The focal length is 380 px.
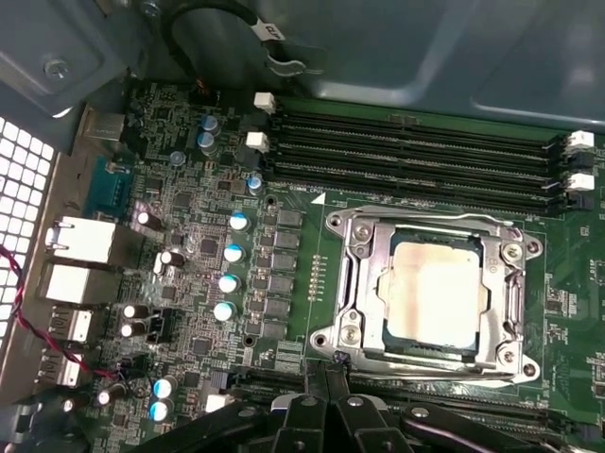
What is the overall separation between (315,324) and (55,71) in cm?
13.9

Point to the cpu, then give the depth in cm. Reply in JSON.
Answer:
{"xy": [434, 291], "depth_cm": 16.7}

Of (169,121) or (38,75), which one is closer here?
(38,75)

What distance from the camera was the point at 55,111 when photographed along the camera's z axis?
0.465 feet

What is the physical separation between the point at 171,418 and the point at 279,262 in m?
0.084

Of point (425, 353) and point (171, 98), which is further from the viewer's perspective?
point (171, 98)

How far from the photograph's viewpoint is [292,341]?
0.564ft

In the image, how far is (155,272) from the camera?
0.176 metres

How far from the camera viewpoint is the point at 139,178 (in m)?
0.187

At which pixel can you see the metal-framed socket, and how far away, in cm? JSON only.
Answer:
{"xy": [345, 283], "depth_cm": 17.2}

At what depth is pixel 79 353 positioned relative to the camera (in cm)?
15.8

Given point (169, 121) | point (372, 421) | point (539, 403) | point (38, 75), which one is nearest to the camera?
point (372, 421)

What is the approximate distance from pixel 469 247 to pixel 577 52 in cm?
8.7

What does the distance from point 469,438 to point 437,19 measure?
138mm

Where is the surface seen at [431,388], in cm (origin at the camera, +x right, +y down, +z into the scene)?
(5.8, 7.0, 16.5)

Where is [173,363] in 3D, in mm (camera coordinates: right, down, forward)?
(-59, 61, 171)

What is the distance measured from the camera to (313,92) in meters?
0.194

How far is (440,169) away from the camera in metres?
0.184

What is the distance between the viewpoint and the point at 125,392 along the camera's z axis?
168 millimetres
